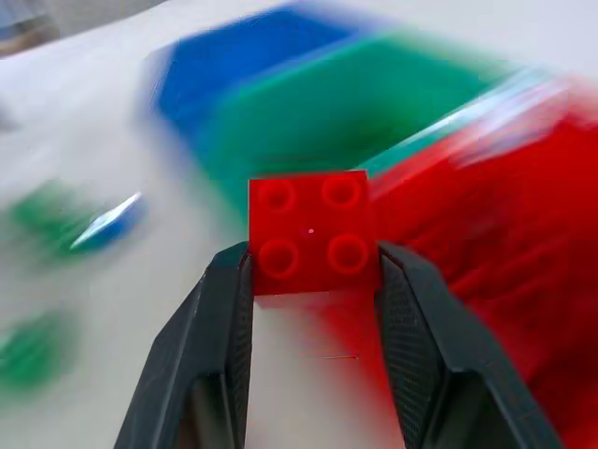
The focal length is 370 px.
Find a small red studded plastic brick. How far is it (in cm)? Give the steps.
Location: (312, 238)
Edges: (250, 239), (373, 230)
Span in the image = sqrt((373 - 250)^2 + (239 - 230)^2) = 123 px
Real span ≈ 3.1 cm
Distance = focal length * real span / span in the image = 370 * 3.1 / 123 = 9.3 cm
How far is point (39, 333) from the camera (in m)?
0.215
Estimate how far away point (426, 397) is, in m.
0.060
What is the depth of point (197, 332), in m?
0.062
